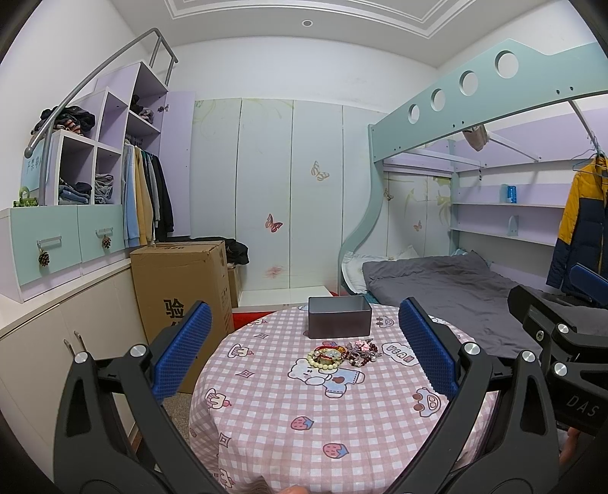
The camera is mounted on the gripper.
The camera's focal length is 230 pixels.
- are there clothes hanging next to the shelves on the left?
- Yes, several garments are hanging beside the shelves.
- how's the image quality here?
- Bright and mostly sharp, with wide-angle distortion
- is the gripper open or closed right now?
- The gripper is open, with a wide gap between the blue pads.
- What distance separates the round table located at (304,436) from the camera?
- ~0.22 m
